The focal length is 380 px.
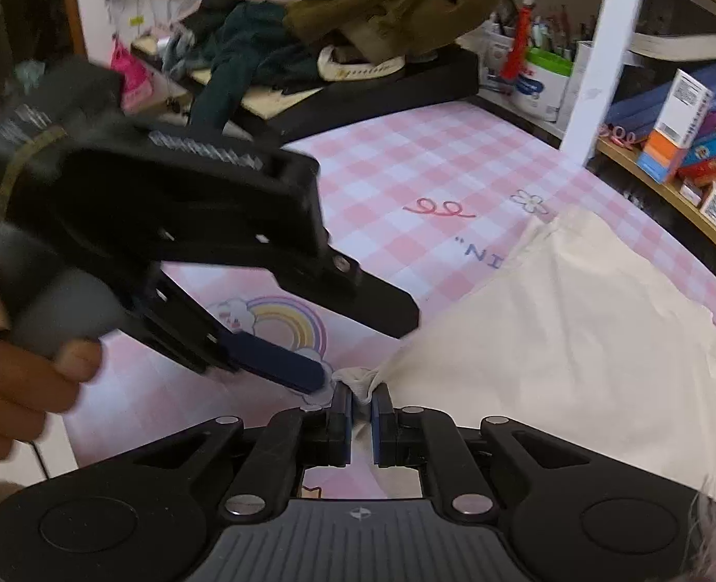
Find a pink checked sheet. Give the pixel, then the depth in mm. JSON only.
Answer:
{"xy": [422, 161], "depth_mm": 386}

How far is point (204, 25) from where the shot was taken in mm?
488

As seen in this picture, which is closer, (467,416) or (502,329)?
(467,416)

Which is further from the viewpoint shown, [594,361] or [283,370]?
[594,361]

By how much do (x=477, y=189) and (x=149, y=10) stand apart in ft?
7.338

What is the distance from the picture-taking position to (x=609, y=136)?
0.414 metres

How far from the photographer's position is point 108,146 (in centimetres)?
8.4

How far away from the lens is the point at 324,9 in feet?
1.251

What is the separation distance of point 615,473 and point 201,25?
708 millimetres

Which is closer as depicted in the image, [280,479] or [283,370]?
[280,479]

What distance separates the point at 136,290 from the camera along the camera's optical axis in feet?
0.404

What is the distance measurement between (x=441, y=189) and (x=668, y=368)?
0.262m

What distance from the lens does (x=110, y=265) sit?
114 mm

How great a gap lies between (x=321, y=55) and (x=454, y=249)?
332mm

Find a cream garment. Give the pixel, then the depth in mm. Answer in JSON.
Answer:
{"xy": [578, 344], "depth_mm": 235}

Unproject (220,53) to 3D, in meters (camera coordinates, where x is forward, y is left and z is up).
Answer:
(0.443, 0.191, 0.333)

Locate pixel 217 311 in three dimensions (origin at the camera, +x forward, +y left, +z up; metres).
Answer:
(0.248, 0.094, -0.013)

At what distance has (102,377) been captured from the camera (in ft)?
0.679

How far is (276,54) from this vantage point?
436 mm

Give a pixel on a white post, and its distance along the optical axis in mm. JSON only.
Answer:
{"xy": [599, 47], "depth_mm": 322}
